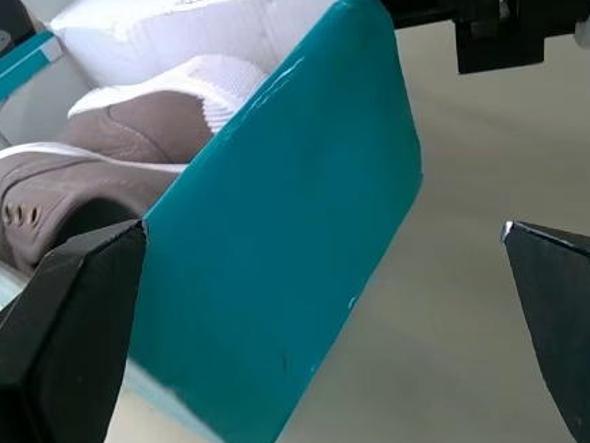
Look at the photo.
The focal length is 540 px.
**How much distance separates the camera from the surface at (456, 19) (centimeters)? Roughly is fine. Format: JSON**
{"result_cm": 15}

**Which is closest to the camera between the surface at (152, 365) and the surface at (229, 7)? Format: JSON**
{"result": "surface at (152, 365)"}

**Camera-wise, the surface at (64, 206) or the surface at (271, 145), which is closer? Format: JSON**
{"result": "surface at (271, 145)"}

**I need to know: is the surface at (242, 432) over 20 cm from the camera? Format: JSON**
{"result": false}

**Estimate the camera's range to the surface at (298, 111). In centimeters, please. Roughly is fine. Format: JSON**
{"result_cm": 12}

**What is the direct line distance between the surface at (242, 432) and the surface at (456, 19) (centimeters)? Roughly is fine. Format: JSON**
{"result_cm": 13}

